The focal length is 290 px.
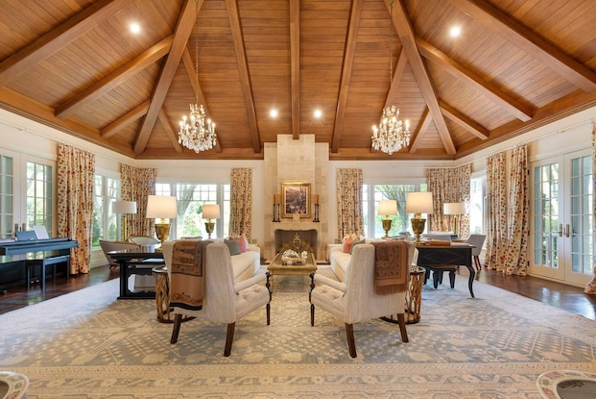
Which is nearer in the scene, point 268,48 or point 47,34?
point 47,34

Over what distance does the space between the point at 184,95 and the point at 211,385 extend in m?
6.81

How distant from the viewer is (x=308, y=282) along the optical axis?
5498mm

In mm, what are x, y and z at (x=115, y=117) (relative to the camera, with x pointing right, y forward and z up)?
(-4526, 7197, 2025)

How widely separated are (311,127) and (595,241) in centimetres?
627

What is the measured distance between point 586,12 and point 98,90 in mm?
7993

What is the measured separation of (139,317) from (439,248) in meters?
4.27

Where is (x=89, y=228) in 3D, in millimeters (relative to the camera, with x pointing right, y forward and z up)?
(-4711, 6551, -652)

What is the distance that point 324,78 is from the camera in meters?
6.90

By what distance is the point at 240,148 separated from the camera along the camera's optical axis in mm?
8971

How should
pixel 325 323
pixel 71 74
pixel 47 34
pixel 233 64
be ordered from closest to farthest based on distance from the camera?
pixel 325 323, pixel 47 34, pixel 71 74, pixel 233 64

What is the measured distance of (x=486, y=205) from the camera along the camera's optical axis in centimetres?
741

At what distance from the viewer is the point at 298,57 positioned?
614 cm

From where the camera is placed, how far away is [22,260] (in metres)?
5.08

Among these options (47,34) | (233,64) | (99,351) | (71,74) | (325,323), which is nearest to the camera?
(99,351)

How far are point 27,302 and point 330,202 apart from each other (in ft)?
22.6

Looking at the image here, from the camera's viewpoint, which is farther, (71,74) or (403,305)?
(71,74)

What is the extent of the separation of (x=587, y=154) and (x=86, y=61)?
29.6 feet

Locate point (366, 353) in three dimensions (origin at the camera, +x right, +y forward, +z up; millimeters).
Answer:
(624, 2659, -1405)

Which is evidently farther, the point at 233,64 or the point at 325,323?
the point at 233,64

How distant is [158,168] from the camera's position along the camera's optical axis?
29.2 feet

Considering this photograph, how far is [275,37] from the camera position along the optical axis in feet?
19.9

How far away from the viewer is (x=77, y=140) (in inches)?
259
